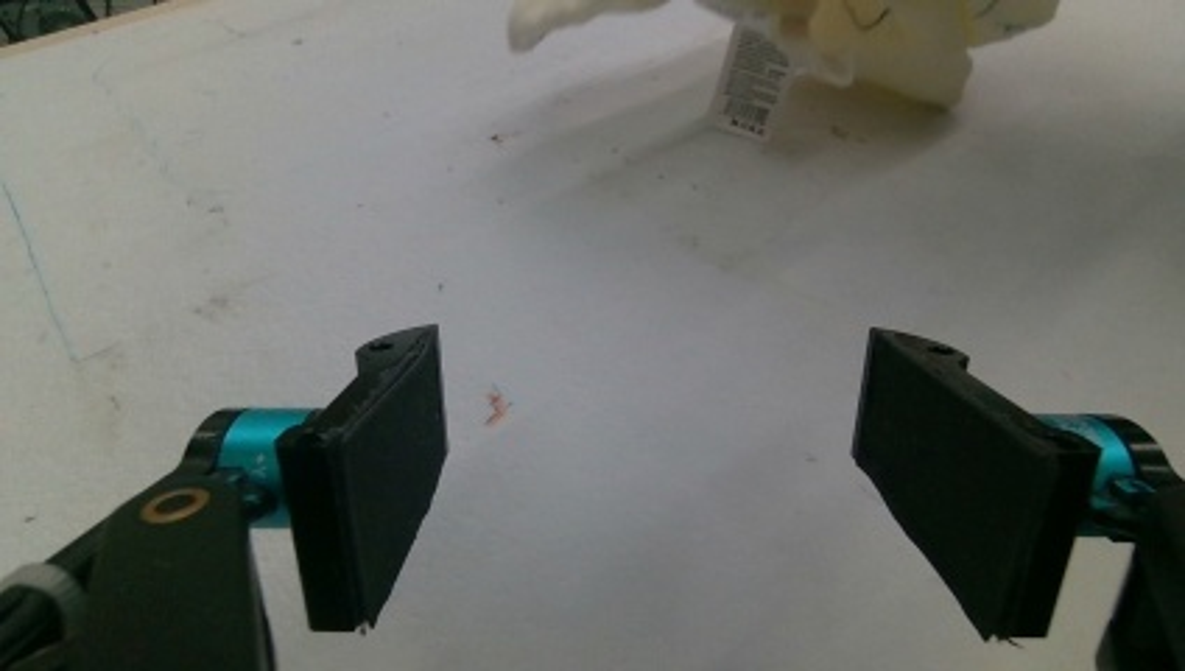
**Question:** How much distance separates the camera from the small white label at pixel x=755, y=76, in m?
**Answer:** Roughly 0.26 m.

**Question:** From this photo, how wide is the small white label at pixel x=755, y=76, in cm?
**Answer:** I'd say 3 cm.

